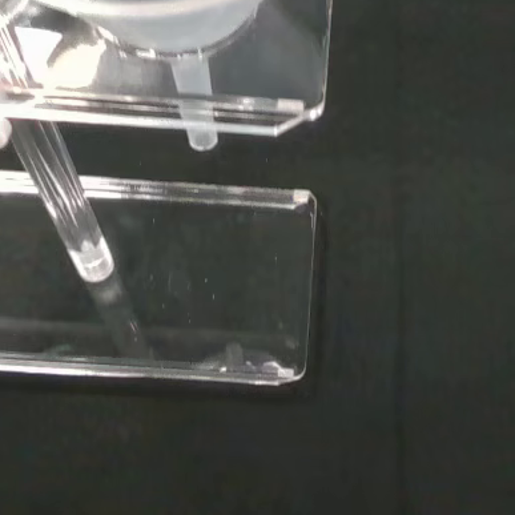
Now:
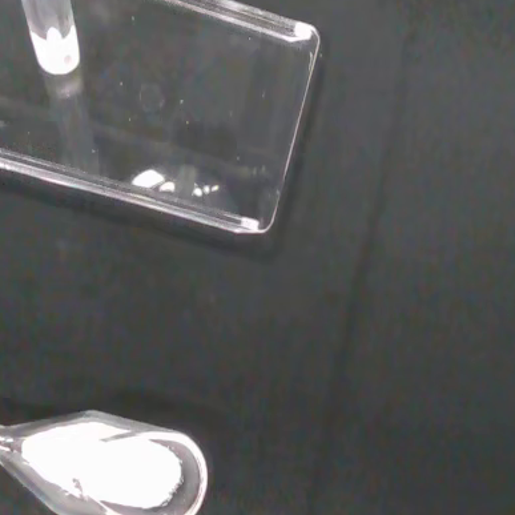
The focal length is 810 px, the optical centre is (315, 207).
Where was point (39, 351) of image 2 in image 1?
out of view
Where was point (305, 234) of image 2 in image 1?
[339, 372]
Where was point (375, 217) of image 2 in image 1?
[400, 342]
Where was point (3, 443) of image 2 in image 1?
out of view
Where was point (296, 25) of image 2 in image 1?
[293, 194]
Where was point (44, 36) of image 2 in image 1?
[79, 249]
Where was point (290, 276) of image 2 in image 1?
[333, 413]
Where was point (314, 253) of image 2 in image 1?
[351, 387]
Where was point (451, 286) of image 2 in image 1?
[487, 391]
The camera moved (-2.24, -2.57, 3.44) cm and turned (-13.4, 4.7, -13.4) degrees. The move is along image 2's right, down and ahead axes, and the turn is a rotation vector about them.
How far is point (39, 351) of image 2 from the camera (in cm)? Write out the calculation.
Same point in image 1: out of view, so can't triangulate
Estimated depth ≈ 30.2 cm
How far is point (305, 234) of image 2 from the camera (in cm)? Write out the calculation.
Same point in image 1: (339, 372)
Lens distortion: small
Without the rotation = (339, 372) rotated by (13.4, -4.7, 13.4) degrees = (257, 175)
Parallax in y = 175 − 234 = -59 px
Pixels from centre = 175 − 207 = -32 px
Depth = (focal length × move down − pixels from centre × move ahead) ÷ parallax = (810 × (-2.57) − (-32) × 3.44) ÷ (-59) = (-2081.7 − (-110.08)) ÷ (-59) = -1971.62 ÷ (-59) = 33.4 cm
